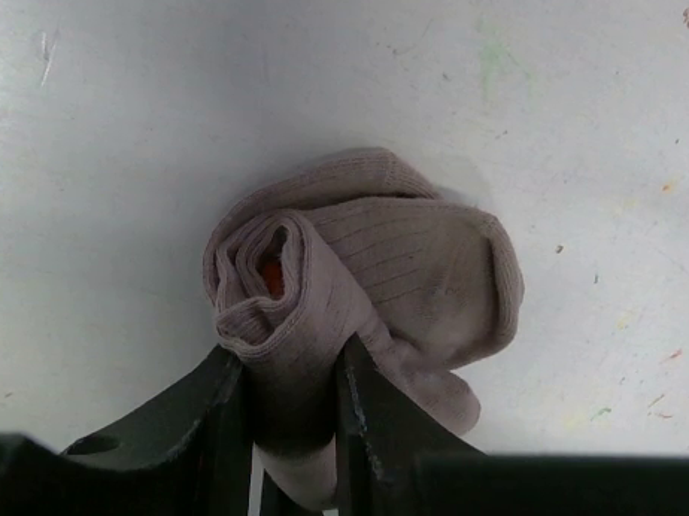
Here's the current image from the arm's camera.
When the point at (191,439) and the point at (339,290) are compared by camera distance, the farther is the point at (339,290).
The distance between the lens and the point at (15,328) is 14.2 cm.
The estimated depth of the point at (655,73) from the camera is 17.4 cm.
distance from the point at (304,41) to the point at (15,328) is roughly 10.0 cm
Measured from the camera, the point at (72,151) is 12.7 cm away.
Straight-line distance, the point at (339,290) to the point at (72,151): 6.9 cm.
